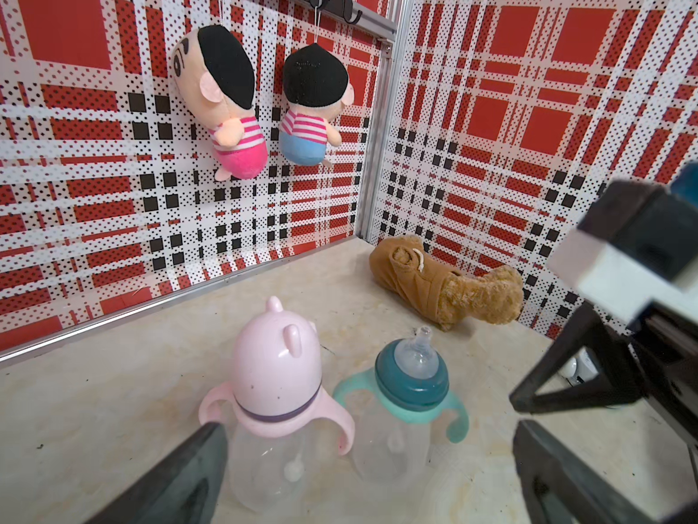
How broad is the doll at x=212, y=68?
Roughly 8.2 cm.
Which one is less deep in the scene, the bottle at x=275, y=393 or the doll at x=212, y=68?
The bottle.
